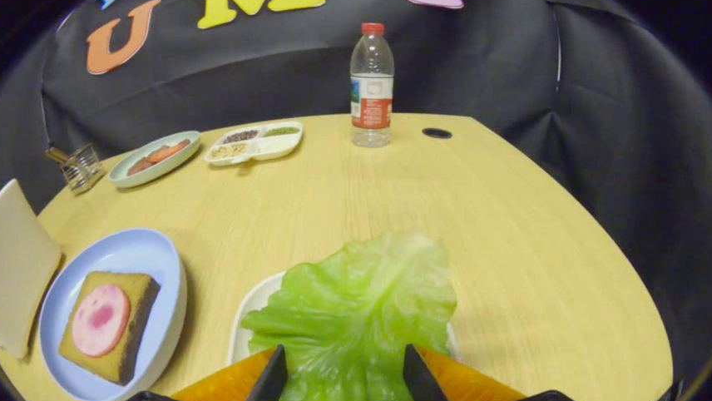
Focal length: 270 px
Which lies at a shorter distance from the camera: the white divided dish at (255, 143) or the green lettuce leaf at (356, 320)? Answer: The green lettuce leaf.
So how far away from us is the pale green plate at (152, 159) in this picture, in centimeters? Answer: Approximately 40.9 cm.
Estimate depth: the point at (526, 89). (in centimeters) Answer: Approximately 65.7 cm.
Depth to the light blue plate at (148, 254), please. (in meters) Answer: Approximately 0.200 m.
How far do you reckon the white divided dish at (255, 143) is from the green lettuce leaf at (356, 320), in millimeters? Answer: Approximately 385 mm.
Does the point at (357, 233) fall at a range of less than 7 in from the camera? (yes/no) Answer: No.
